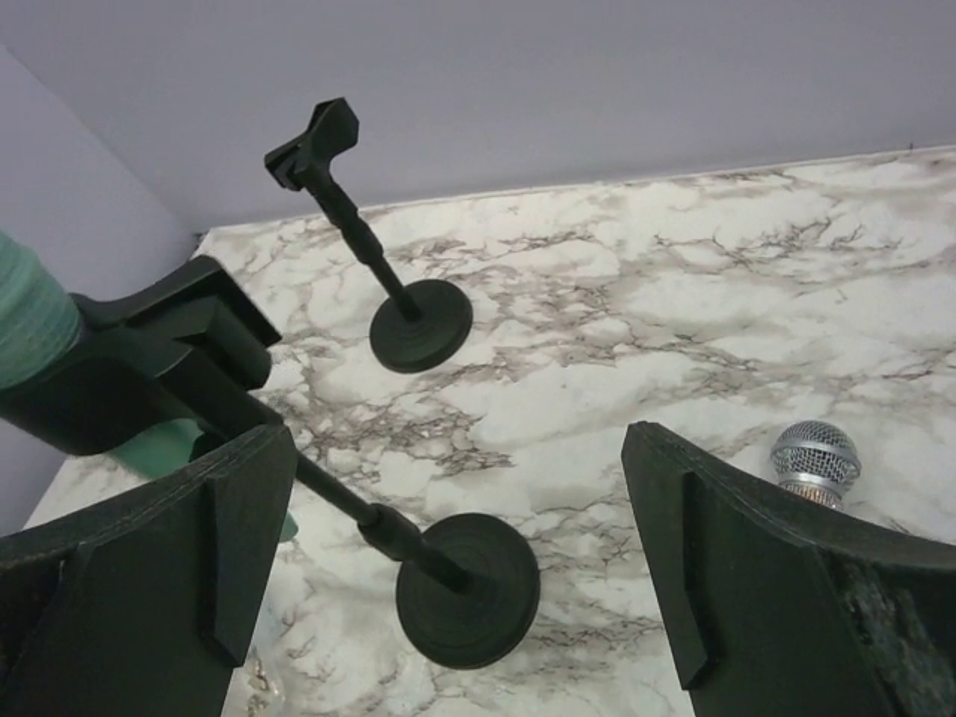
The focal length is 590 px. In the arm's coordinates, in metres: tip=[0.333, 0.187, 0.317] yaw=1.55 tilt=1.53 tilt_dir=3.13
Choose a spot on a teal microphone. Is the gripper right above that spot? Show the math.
Teal microphone: pixel (41, 321)
Spot straight below the gripper: (634, 662)
Offset right in the picture ≈ -0.122 m
Offset up in the picture ≈ 0.044 m
Picture right, in the arm's axes = (cos(yaw), sin(yaw)) = (cos(1.55), sin(1.55)) = (0.021, 1.000)
Picture up, in the arm's axes = (-sin(yaw), cos(yaw)) = (-1.000, 0.021)
Move = offset right * picture right + offset up * picture up = -0.122 * (0.021, 1.000) + 0.044 * (-1.000, 0.021) = (-0.047, -0.121) m
Goal = tip + move = (0.333, 0.187) + (-0.047, -0.121) = (0.286, 0.066) m
Length of the move = sqrt((-0.047)^2 + (-0.121)^2) = 0.130 m
Lined up (within 0.02 m)? 0.130 >= 0.02, so no
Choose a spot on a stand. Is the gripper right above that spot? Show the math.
Stand: pixel (423, 321)
Spot straight below the gripper: (634, 662)
Offset right in the picture ≈ -0.149 m
Offset up in the picture ≈ 0.311 m
Picture right, in the arm's axes = (cos(yaw), sin(yaw)) = (cos(1.55), sin(1.55)) = (0.021, 1.000)
Picture up, in the arm's axes = (-sin(yaw), cos(yaw)) = (-1.000, 0.021)
Move = offset right * picture right + offset up * picture up = -0.149 * (0.021, 1.000) + 0.311 * (-1.000, 0.021) = (-0.314, -0.142) m
Goal = tip + move = (0.333, 0.187) + (-0.314, -0.142) = (0.019, 0.045) m
Length of the move = sqrt((-0.314)^2 + (-0.142)^2) = 0.345 m
Lined up (within 0.02 m)? 0.345 >= 0.02, so no
